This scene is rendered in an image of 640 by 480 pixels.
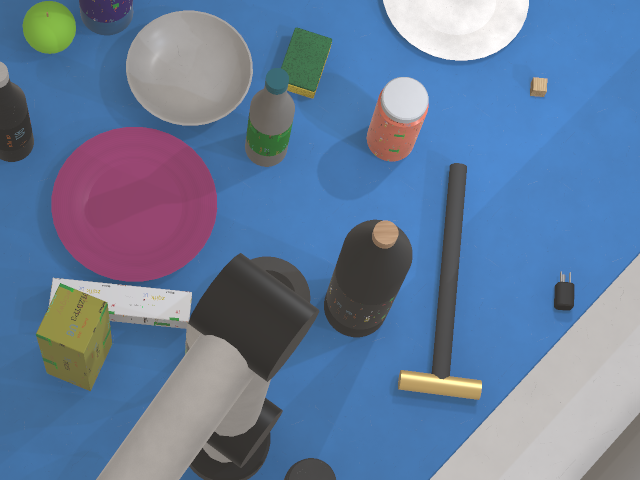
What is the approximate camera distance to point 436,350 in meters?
2.128

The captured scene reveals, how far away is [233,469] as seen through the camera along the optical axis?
203.5 centimetres

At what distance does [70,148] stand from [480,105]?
590mm

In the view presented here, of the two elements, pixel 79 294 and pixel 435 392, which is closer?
pixel 79 294

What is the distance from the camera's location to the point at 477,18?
231.6 centimetres

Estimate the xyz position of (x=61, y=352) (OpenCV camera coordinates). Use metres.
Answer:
(-0.319, 0.139, 1.940)

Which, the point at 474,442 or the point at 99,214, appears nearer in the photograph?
the point at 99,214

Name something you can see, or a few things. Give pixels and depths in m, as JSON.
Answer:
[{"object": "bottle", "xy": [270, 120], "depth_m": 2.071}, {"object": "box", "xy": [136, 302], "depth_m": 2.094}]

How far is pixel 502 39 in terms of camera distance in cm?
229.8

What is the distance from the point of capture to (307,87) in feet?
7.302

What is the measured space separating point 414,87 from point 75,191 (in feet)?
1.596

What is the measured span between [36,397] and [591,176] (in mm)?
840

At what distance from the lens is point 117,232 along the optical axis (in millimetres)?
2157

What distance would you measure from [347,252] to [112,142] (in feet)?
1.452

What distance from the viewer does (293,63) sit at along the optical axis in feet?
7.334

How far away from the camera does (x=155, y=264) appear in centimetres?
213.8

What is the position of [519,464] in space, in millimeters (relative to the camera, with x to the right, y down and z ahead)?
(350, 394, 2757)
